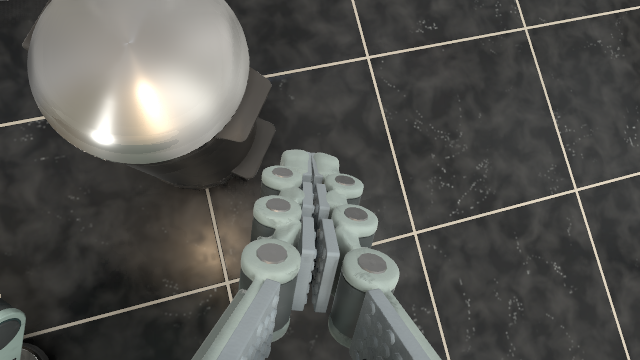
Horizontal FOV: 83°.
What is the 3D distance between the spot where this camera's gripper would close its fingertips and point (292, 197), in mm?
30

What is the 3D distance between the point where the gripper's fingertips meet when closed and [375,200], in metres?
0.467

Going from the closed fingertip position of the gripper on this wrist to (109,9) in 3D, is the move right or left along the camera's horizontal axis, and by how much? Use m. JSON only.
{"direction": "left", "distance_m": 0.178}

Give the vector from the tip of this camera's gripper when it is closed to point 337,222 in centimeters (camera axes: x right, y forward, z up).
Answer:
(1.0, -3.9, -0.8)

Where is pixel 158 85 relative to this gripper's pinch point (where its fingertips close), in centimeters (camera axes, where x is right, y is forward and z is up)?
(-13.5, 16.2, 8.7)

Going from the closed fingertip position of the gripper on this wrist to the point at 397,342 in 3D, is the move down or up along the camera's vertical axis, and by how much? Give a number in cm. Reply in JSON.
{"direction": "down", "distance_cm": 2.9}

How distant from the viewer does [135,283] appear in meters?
0.544

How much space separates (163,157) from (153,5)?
135 mm

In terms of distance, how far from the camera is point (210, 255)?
1.845 feet

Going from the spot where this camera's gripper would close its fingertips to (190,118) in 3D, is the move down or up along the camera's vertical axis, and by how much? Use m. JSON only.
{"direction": "up", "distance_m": 0.060}

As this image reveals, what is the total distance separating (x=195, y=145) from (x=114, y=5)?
0.451ft

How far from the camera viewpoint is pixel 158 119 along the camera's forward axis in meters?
0.315

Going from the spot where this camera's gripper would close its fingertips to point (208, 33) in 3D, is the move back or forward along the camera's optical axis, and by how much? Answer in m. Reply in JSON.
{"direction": "forward", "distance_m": 0.180}

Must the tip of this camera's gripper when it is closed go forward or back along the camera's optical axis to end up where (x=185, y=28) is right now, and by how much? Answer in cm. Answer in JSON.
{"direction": "forward", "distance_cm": 17.3}

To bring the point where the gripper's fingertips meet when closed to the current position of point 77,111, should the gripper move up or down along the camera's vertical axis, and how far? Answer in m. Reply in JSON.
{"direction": "up", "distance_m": 0.064}

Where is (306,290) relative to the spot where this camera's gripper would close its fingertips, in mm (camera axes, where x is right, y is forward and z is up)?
(1, -48, -26)

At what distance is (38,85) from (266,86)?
0.197 metres

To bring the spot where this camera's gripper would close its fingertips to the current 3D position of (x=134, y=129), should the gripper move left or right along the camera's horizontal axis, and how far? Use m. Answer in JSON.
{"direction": "left", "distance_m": 0.157}

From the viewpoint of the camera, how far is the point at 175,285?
55.1cm

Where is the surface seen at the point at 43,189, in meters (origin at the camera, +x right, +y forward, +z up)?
(-0.418, 0.545, -0.014)
